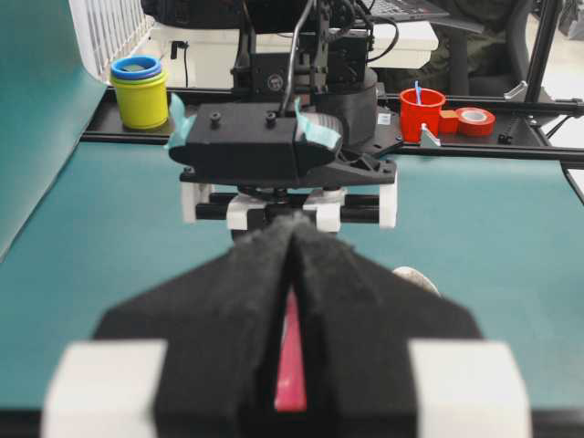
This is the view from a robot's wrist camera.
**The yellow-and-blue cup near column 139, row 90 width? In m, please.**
roughly 0.072 m

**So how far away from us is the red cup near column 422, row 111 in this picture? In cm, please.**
roughly 80.0 cm

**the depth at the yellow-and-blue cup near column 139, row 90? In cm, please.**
roughly 81.1 cm

